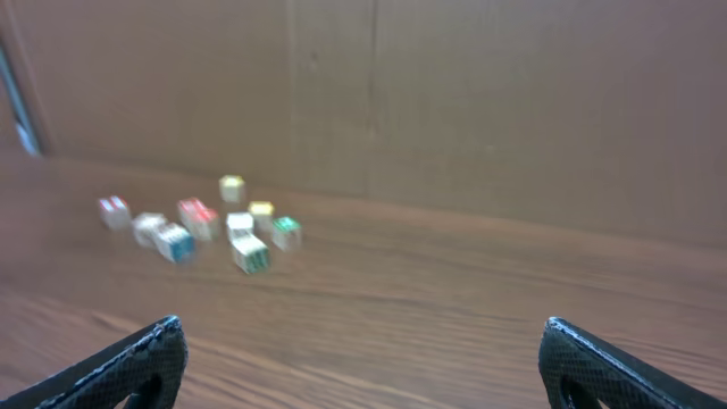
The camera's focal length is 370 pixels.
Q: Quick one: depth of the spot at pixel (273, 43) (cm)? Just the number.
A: 60.8
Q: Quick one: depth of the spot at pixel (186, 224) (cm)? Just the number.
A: 53.5
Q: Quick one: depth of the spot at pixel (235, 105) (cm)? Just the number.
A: 67.2
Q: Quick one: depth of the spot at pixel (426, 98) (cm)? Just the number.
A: 56.9
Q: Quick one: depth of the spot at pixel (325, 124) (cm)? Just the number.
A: 63.3
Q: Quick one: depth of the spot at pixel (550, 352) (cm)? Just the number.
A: 9.0
